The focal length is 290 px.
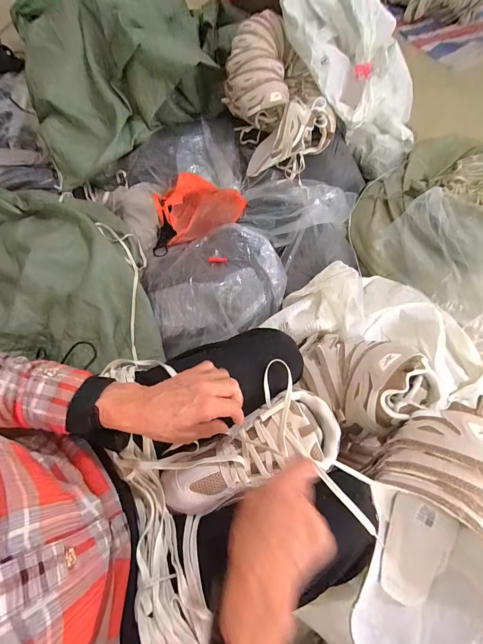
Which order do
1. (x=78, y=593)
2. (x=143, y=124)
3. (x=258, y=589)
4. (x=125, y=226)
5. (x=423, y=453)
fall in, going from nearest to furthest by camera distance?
1. (x=78, y=593)
2. (x=258, y=589)
3. (x=423, y=453)
4. (x=125, y=226)
5. (x=143, y=124)

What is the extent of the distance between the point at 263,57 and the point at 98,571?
1107mm

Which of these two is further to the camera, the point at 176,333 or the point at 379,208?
the point at 379,208

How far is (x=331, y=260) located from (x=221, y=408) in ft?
2.18

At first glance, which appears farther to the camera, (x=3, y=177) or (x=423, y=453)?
(x=3, y=177)

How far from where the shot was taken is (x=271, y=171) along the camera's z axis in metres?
0.93

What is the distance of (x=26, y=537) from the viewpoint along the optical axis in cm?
18.2

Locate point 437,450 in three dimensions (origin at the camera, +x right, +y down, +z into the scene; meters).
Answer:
(0.246, 0.161, 0.371)

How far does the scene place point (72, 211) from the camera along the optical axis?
775 millimetres

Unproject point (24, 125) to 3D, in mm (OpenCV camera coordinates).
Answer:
(-813, -736, 1097)

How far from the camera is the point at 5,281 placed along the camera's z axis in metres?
0.72

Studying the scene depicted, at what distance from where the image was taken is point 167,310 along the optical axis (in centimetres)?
69.8

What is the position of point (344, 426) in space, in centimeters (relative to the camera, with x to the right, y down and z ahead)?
(16.6, 16.8, 47.6)

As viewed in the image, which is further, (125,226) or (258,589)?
(125,226)

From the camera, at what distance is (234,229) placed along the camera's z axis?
0.82 m

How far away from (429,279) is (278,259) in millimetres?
430

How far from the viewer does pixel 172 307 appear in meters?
0.69

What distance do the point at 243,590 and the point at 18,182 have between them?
1.10 m

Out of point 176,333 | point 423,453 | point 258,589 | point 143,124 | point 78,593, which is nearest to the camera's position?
point 78,593

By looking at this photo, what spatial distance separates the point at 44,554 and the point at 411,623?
456 millimetres

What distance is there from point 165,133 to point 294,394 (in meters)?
0.95

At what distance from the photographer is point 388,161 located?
104.7 centimetres

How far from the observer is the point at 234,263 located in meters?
0.77
